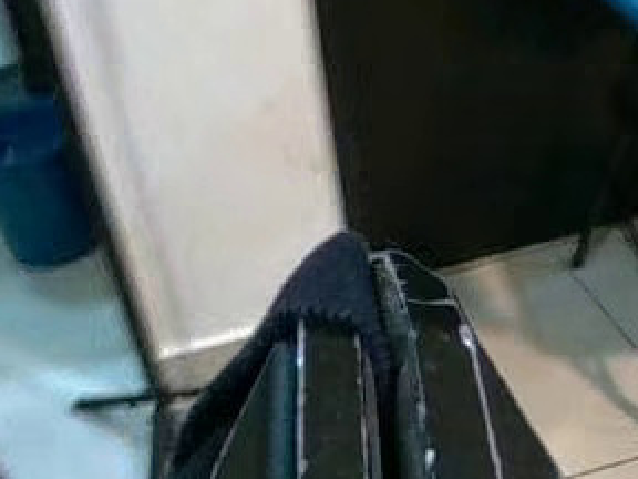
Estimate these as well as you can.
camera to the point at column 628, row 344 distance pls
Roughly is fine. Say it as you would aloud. one hundred twenty-four centimetres
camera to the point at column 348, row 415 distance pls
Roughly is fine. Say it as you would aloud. eight centimetres
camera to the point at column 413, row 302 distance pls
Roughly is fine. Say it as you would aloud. nine centimetres
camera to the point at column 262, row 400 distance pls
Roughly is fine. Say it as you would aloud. eight centimetres
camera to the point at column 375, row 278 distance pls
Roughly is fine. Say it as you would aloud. ten centimetres
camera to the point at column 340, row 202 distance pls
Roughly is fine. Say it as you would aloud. one hundred twenty-eight centimetres
